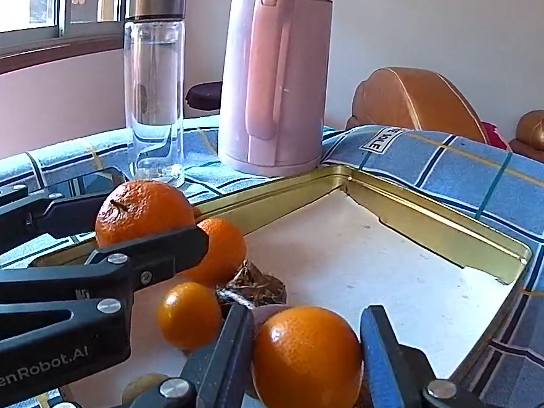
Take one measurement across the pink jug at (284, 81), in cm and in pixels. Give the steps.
Real span ≈ 12.5 cm
Edges: (223, 77), (326, 85)
Span in the image = √((326 - 223)² + (85 - 77)²) = 103 px
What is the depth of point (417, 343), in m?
0.217
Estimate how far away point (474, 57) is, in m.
2.216
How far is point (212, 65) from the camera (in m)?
2.377
